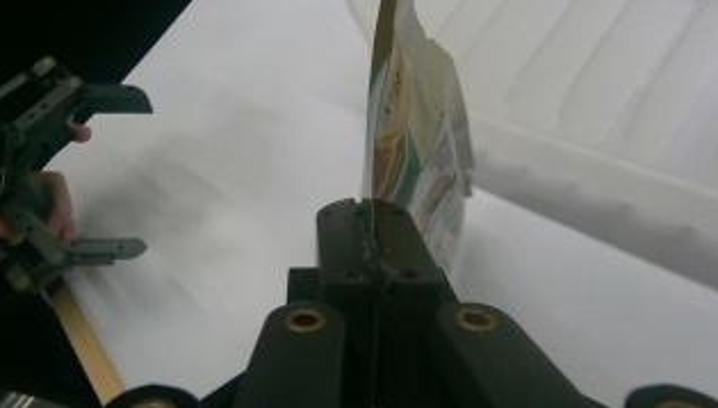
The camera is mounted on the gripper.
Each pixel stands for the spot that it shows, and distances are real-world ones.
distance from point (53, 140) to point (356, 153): 195 mm.
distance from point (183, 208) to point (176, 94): 126 mm.
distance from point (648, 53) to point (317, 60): 211 mm.
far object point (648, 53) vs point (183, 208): Point (183, 208).
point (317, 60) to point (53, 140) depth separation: 69 mm.
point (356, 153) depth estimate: 317 mm.
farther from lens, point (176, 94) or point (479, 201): Point (176, 94).
